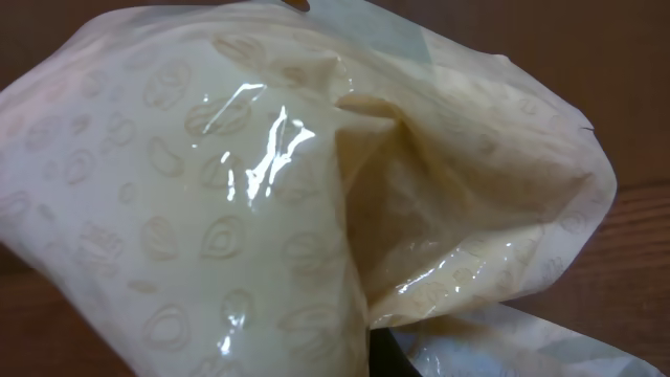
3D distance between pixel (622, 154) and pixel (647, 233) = 2.6in
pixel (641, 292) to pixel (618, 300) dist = 0.6in
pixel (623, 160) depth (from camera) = 10.4in
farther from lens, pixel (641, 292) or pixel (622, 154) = pixel (622, 154)
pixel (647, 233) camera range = 8.9in
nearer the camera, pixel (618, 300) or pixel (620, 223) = pixel (618, 300)
